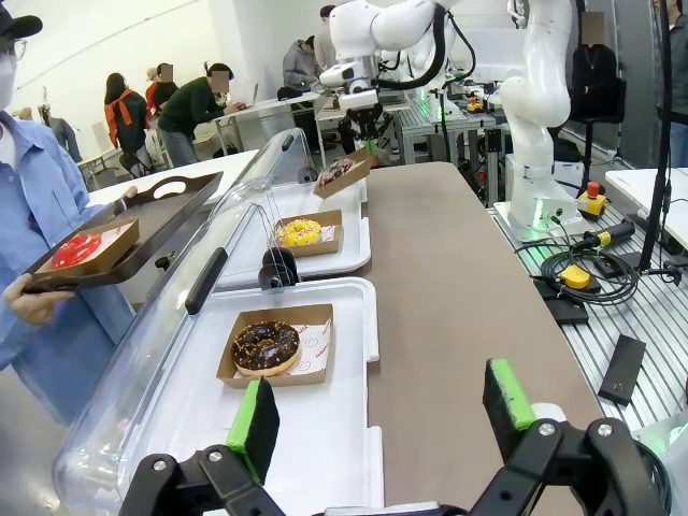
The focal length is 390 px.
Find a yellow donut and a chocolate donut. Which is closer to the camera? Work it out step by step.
Yellow donut: at (302, 231), depth ≈ 75.5 cm
Chocolate donut: at (266, 348), depth ≈ 49.2 cm
Compare the depths: 49.2 < 75.5
Closer: chocolate donut
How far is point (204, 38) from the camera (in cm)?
349.8
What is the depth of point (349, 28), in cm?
70.3
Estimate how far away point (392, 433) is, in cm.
39.3
